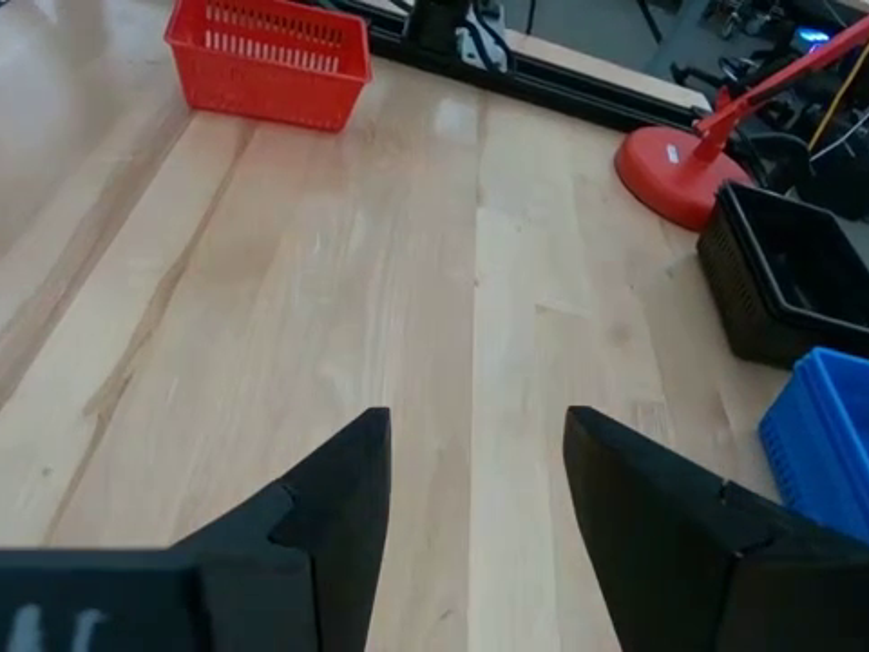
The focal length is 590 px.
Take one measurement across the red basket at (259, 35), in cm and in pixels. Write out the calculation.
Physical size ≈ 15.2 cm
Edges: (168, 42), (369, 77)
Size in the image = √((369 − 168)² + (77 − 42)²) = 204 px
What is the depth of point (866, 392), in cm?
37.8
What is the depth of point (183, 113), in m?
0.453
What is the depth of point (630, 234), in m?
0.520
